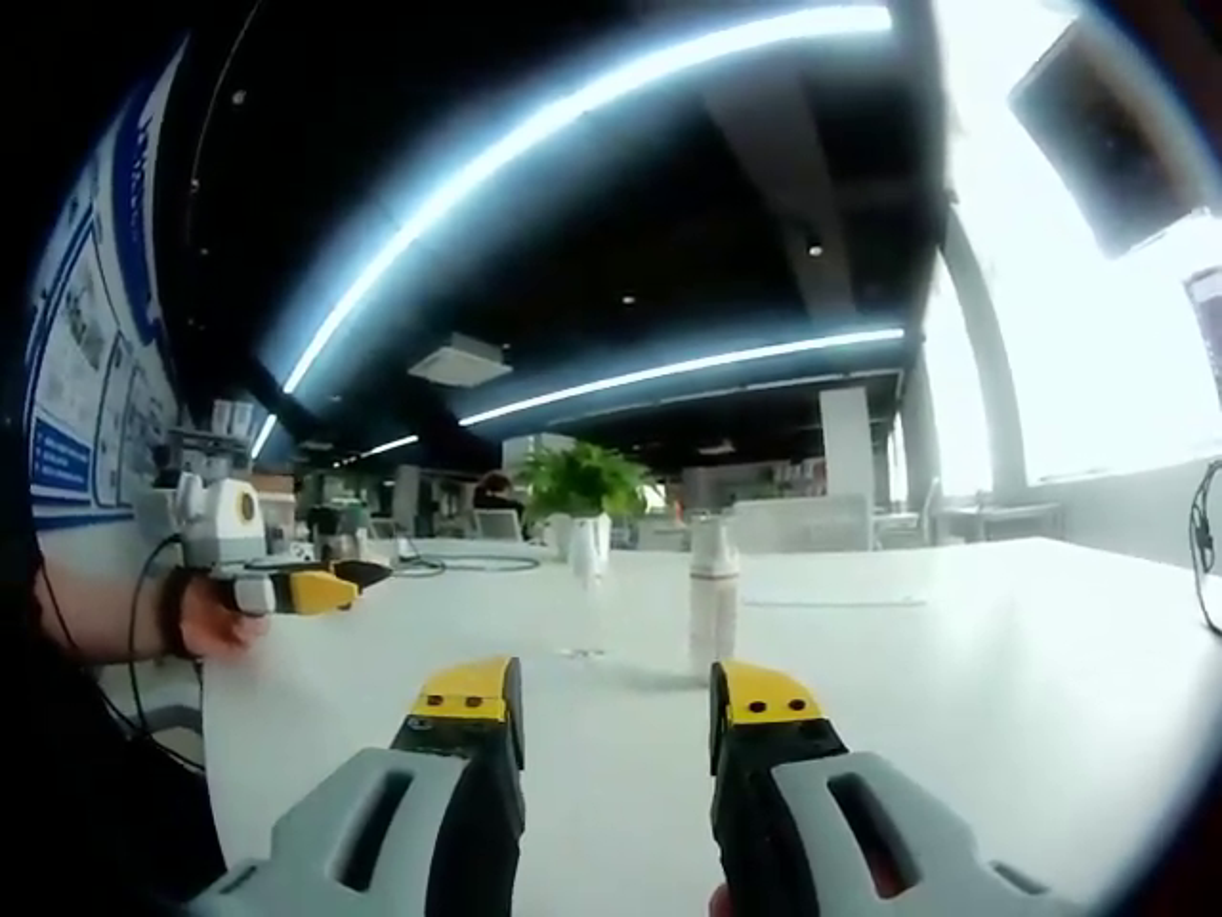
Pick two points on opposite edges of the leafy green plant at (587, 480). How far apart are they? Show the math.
Real span ≈ 32.8 cm
Edges: (518, 480), (646, 480)
Span in pixels = 646 − 518 = 128 px
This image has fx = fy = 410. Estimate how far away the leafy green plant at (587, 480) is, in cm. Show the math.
Distance from the camera = focal length × real span ÷ span in pixels = 410 × 32.8 ÷ 128 = 105.1 cm
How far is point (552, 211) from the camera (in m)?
2.23
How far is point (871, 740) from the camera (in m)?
0.15
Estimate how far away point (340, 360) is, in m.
3.60
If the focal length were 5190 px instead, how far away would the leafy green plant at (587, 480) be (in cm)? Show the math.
Distance from the camera = focal length × real span ÷ span in pixels = 5190 × 32.8 ÷ 128 = 1329.9 cm
